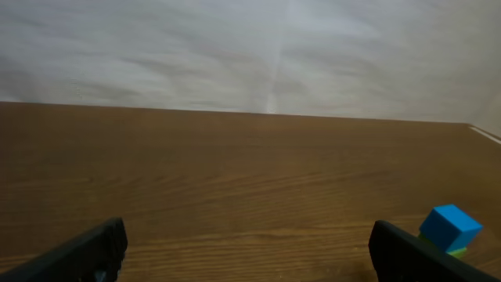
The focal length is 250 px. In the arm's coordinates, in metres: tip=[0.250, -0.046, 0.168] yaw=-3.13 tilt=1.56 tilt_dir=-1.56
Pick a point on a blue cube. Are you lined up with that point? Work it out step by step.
Blue cube: at (448, 227)
Spot straight below the gripper: below the picture
Offset right in the picture: about 0.206 m
Offset up in the picture: about 0.122 m
Picture right, in the arm's axes = (cos(yaw), sin(yaw)) = (cos(-3.13), sin(-3.13)) = (-1.000, -0.012)
Picture up, in the arm's axes = (-sin(yaw), cos(yaw)) = (0.012, -1.000)
Move = offset right * picture right + offset up * picture up = 0.206 * (-1.000, -0.012) + 0.122 * (0.012, -1.000) = (-0.205, -0.124) m
Goal = tip + move = (0.250, -0.046) + (-0.205, -0.124) = (0.045, -0.170) m
Length of the move = sqrt((-0.205)^2 + (-0.124)^2) = 0.240 m
Lined up (within 0.02 m)? 0.240 >= 0.02, so no
